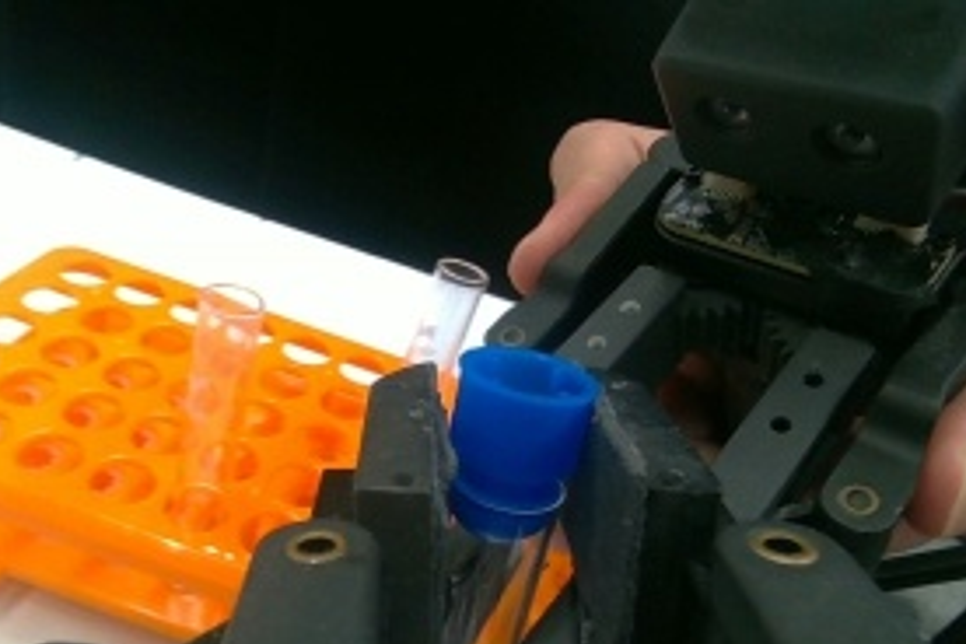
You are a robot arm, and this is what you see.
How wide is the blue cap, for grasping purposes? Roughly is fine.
roughly 16 millimeters
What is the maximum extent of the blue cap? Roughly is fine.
roughly 26 millimeters
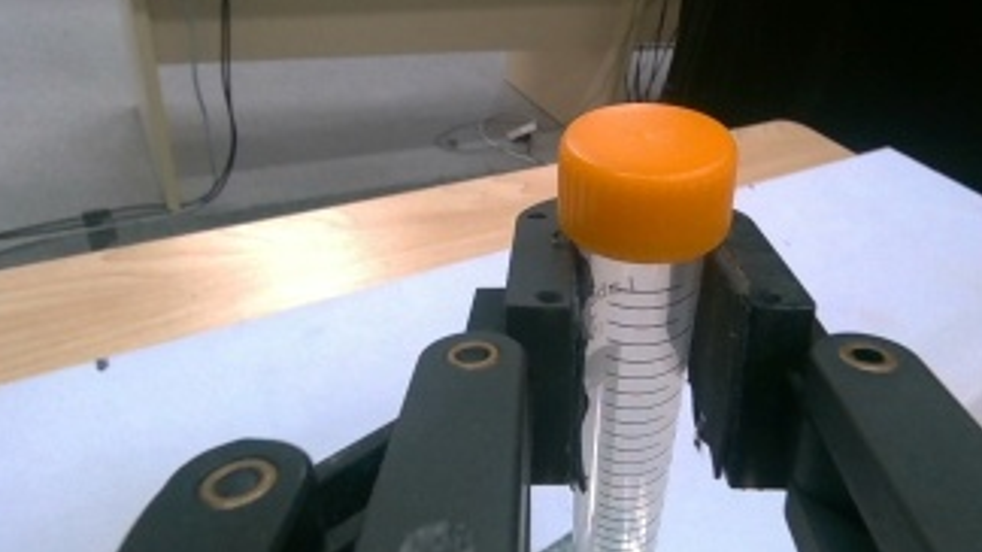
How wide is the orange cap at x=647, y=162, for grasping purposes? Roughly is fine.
roughly 23 millimeters
